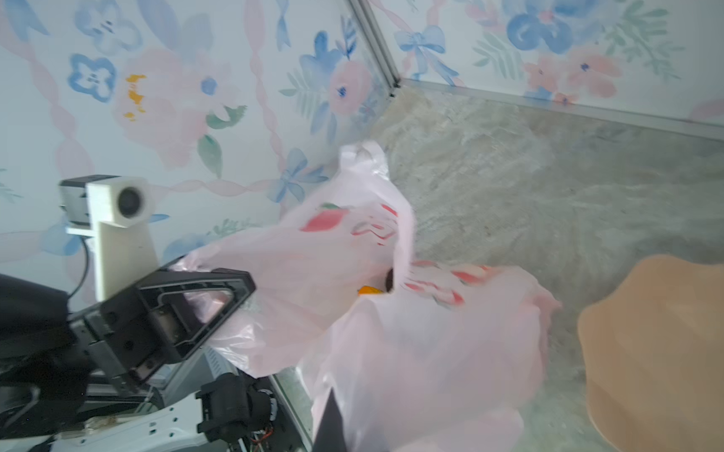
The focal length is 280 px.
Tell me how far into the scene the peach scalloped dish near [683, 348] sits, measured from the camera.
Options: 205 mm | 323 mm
323 mm

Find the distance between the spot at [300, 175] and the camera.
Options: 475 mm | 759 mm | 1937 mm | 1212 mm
759 mm

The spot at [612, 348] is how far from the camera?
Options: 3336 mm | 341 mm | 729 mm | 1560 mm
341 mm

